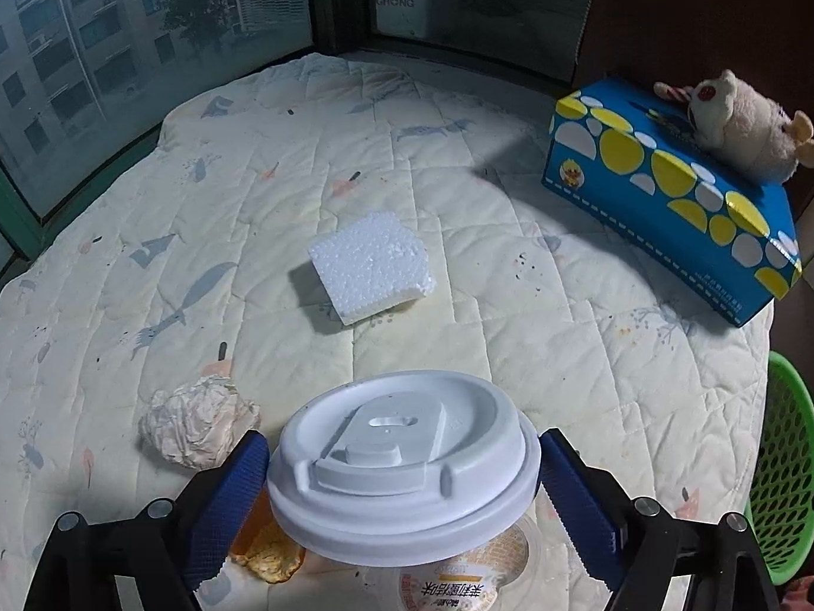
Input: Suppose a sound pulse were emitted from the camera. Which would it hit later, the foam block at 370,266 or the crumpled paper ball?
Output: the foam block
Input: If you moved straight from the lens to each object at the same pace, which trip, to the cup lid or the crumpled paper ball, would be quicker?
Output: the cup lid
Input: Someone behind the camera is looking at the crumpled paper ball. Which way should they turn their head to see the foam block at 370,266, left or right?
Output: right
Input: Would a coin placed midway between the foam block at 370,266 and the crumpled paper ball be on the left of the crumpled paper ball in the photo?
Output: no
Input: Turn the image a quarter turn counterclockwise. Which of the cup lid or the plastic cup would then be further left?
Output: the cup lid
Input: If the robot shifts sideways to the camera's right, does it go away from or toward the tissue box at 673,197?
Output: toward
